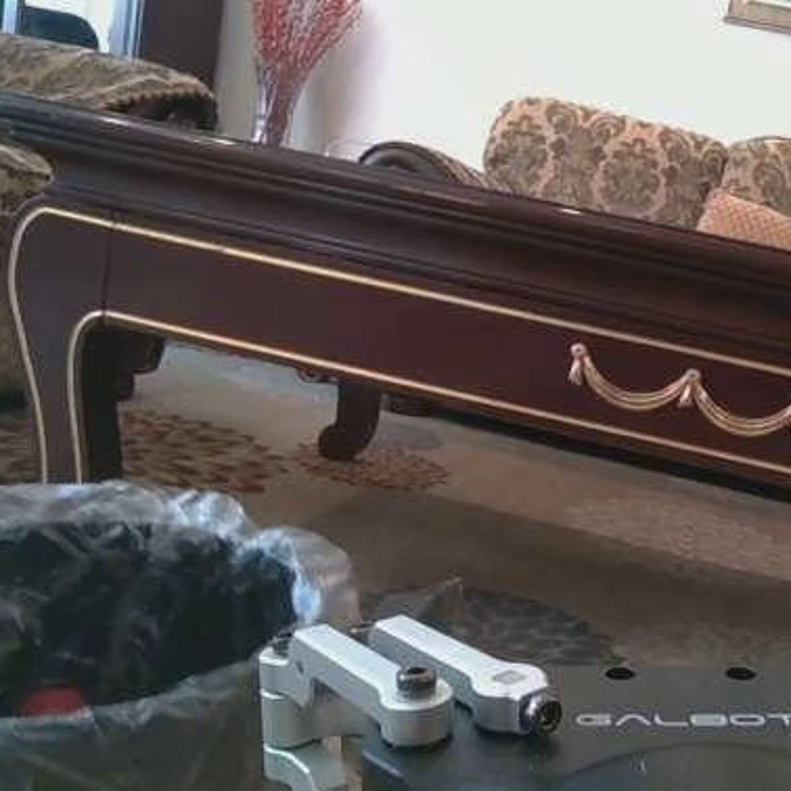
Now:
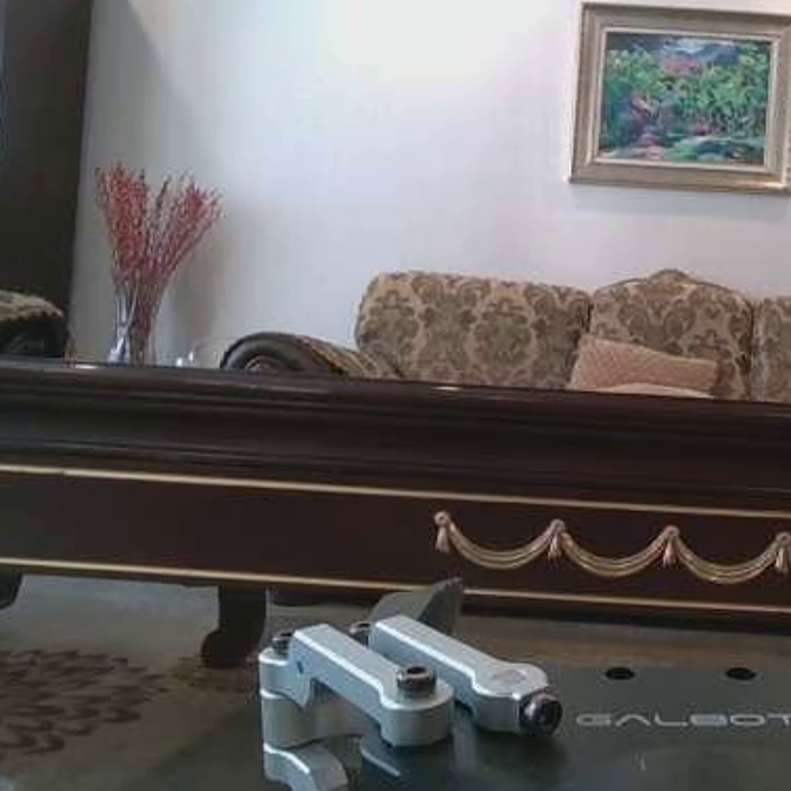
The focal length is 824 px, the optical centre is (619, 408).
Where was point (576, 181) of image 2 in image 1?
[731, 21]
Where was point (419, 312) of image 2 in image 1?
[550, 142]
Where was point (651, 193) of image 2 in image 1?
out of view
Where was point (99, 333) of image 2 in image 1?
[240, 122]
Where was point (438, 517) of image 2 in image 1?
[574, 349]
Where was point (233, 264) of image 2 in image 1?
[371, 68]
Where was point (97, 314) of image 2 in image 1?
[239, 103]
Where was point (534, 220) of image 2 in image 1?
[680, 59]
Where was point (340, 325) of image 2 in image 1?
[468, 145]
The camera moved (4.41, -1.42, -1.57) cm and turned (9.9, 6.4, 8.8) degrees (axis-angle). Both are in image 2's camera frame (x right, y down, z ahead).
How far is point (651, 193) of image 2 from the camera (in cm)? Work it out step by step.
In image 1: out of view, so can't triangulate
Estimated depth ≈ 299.3 cm
